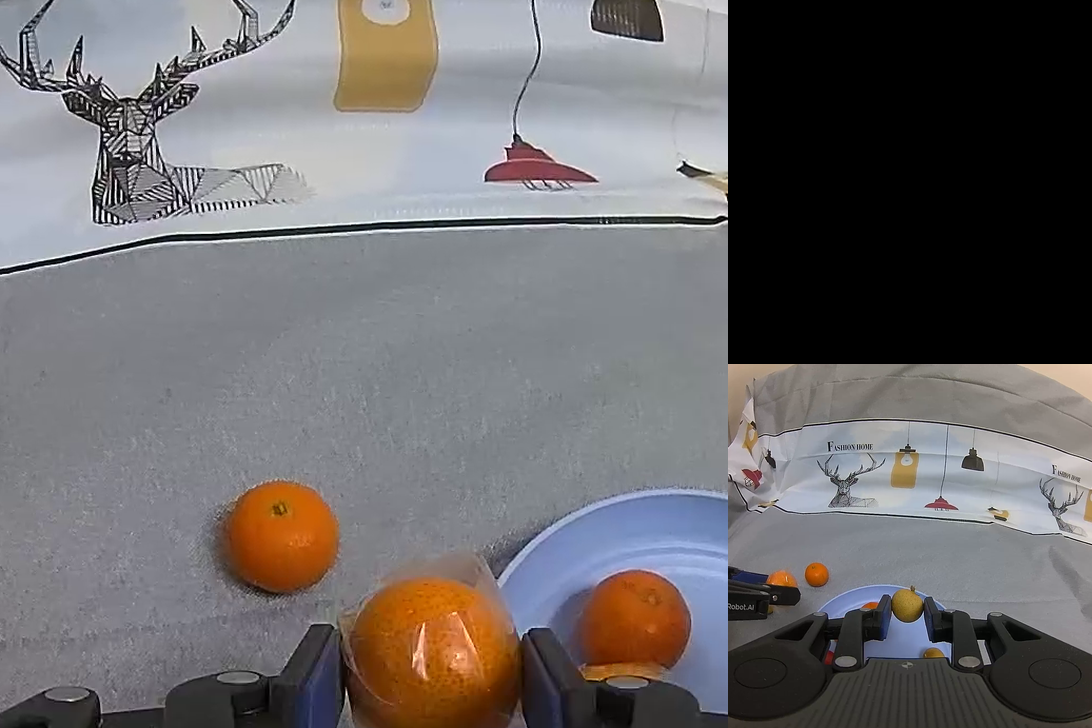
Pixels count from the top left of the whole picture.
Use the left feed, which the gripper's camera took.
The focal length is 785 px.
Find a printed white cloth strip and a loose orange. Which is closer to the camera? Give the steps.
Printed white cloth strip: at (459, 100), depth ≈ 47.5 cm
Loose orange: at (282, 536), depth ≈ 25.5 cm
Compare the depths: 25.5 < 47.5
Closer to the camera: loose orange
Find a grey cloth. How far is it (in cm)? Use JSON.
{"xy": [37, 405], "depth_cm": 29.2}
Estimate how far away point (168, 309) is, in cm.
34.2
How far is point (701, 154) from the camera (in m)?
0.550
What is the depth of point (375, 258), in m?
0.393
